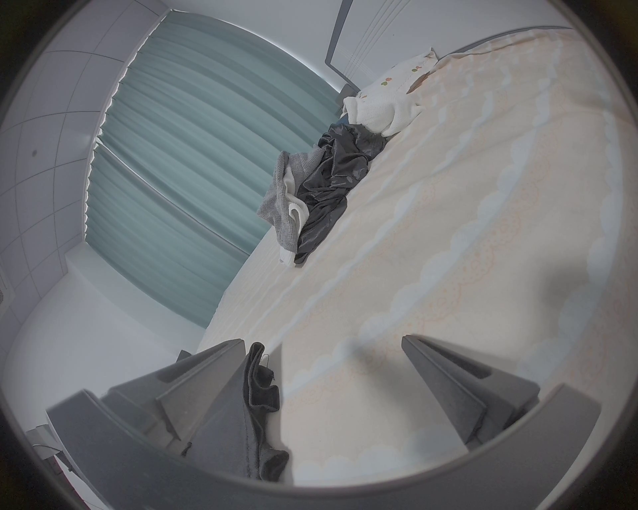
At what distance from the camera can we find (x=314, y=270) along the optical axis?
0.239m

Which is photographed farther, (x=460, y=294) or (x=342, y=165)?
(x=342, y=165)

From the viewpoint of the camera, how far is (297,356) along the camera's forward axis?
15.7cm

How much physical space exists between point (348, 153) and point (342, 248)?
0.646 feet

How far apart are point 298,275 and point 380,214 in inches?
6.22

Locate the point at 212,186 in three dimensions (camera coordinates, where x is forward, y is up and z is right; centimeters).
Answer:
(137.3, 64.3, -97.6)

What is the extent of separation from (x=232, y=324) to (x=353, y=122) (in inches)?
24.48

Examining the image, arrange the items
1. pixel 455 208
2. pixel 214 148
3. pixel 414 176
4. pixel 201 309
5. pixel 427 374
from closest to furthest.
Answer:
1. pixel 427 374
2. pixel 455 208
3. pixel 414 176
4. pixel 214 148
5. pixel 201 309

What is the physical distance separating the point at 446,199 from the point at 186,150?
6.230ft

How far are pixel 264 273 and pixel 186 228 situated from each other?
1640 mm

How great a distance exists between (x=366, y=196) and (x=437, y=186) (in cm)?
12.2

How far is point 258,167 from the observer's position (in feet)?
4.455

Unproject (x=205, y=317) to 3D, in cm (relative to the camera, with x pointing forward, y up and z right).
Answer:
(217.4, -91.1, -166.8)

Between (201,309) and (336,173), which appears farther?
(201,309)

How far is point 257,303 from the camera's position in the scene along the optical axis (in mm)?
379

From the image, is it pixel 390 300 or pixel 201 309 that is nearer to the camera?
pixel 390 300

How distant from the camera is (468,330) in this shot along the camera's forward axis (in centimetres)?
6.4

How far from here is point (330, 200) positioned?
30.6 cm

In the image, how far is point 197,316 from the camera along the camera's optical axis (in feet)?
7.058

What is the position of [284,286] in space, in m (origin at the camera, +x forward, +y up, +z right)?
(0.299, -0.054, -0.060)

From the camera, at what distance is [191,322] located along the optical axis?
2.163 metres

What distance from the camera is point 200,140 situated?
1149mm

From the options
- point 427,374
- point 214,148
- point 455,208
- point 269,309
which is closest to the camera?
point 427,374
